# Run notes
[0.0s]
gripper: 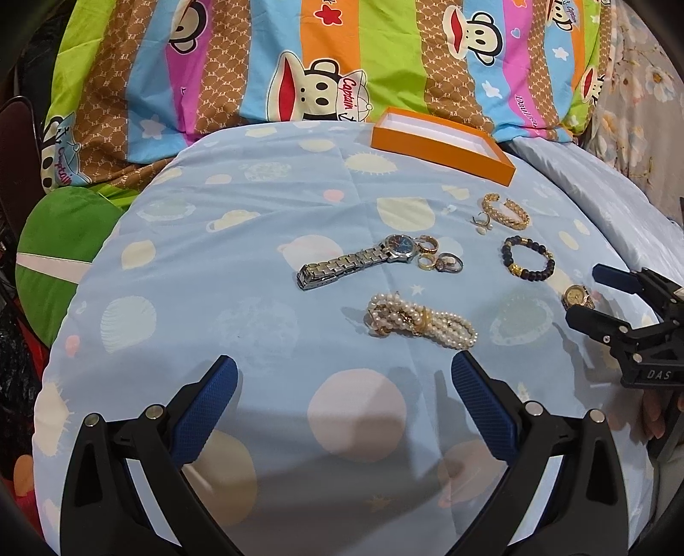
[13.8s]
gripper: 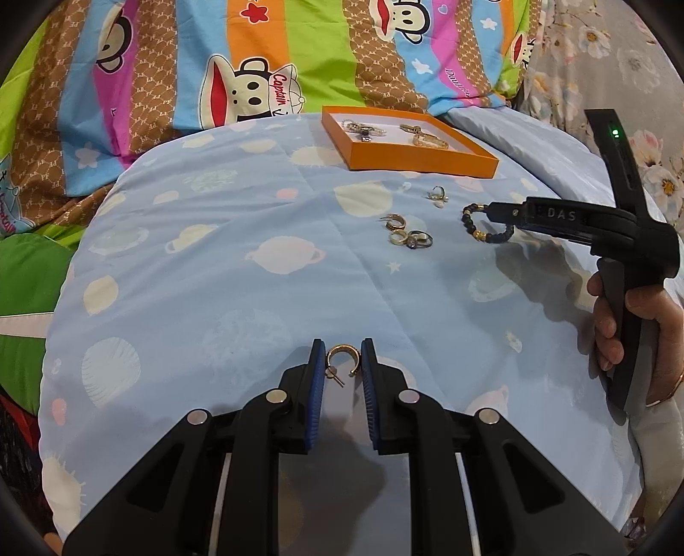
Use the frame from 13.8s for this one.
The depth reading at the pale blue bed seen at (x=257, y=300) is 0.147 m.
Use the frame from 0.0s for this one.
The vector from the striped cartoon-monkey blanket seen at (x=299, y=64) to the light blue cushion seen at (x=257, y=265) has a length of 0.457 m.
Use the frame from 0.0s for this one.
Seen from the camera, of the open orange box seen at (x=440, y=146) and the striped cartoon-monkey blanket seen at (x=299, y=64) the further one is the striped cartoon-monkey blanket.
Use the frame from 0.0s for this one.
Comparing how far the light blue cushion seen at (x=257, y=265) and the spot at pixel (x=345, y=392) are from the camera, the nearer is the spot at pixel (x=345, y=392).
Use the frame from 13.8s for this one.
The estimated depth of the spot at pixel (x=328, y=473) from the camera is 0.090 m.
